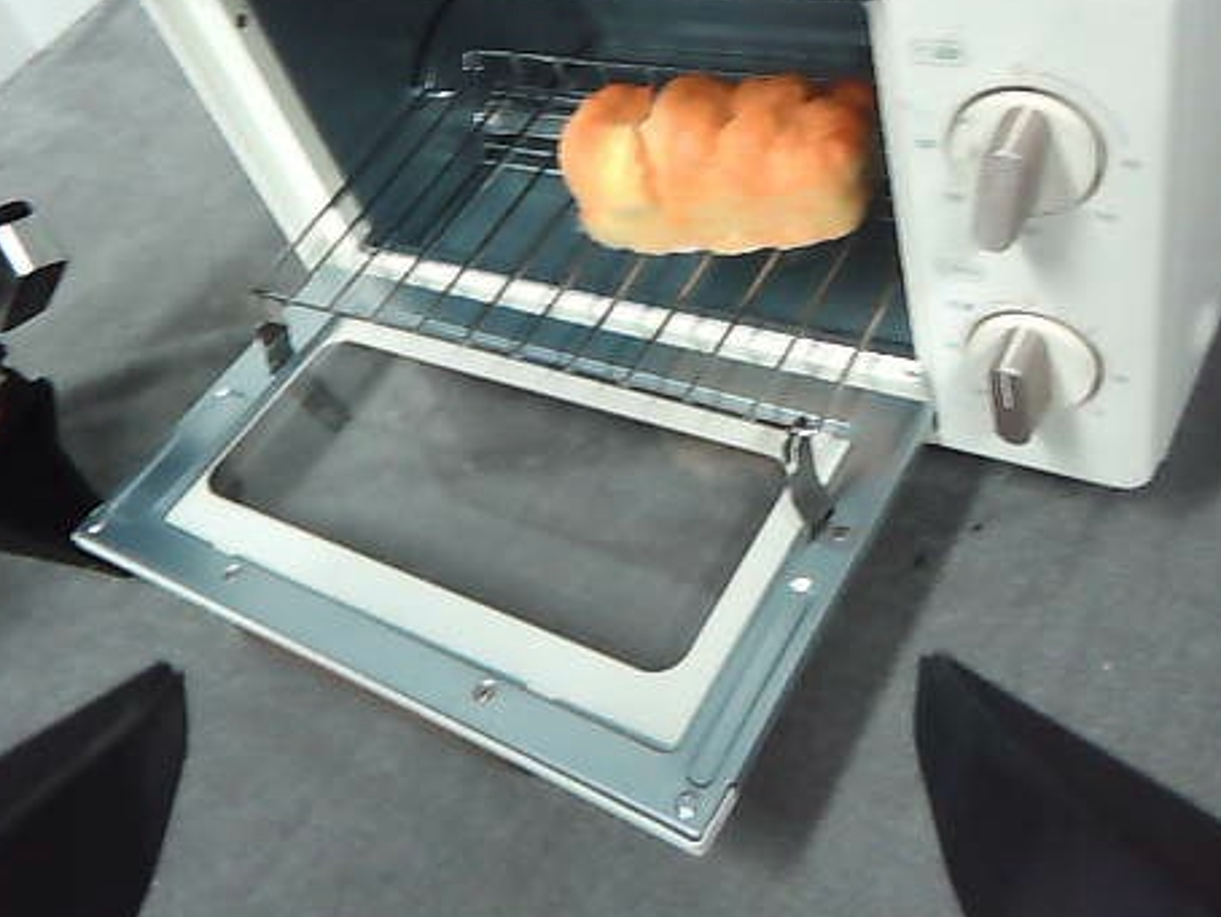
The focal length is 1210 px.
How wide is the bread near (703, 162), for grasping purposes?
approximately 0.057 meters

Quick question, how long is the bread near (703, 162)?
approximately 0.106 meters

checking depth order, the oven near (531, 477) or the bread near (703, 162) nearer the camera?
the bread

